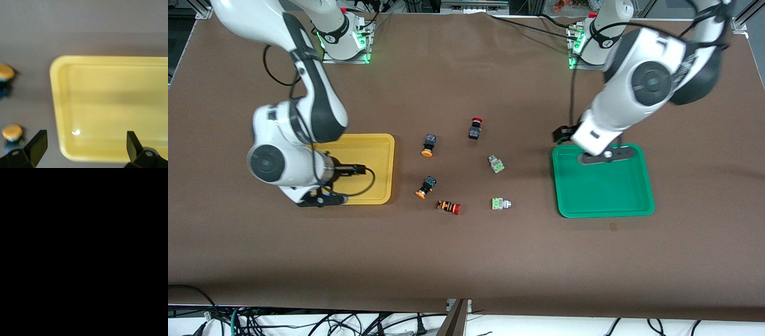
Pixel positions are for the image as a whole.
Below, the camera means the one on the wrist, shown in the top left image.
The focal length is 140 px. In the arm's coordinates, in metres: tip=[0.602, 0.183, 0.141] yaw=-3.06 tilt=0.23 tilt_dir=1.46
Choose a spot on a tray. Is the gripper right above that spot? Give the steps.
Tray: pixel (131, 105)
Going straight down, the gripper lands at: (94, 89)
Error right in the picture: about 0.084 m
Error up in the picture: about -0.039 m
Picture right, in the arm's axes = (cos(yaw), sin(yaw)) = (cos(-3.06), sin(-3.06)) = (-0.997, -0.082)
Picture up, in the arm's axes = (-sin(yaw), cos(yaw)) = (0.082, -0.997)
Move = error right * picture right + error up * picture up = 0.084 * (-0.997, -0.082) + (-0.039) * (0.082, -0.997) = (-0.087, 0.032) m
New position = tip + move = (0.602, 0.183) + (-0.087, 0.032) = (0.515, 0.215) m
Length of the move = sqrt((-0.087)^2 + 0.032^2) = 0.093 m
Lined up (within 0.02 m)? 0.093 >= 0.02, so no
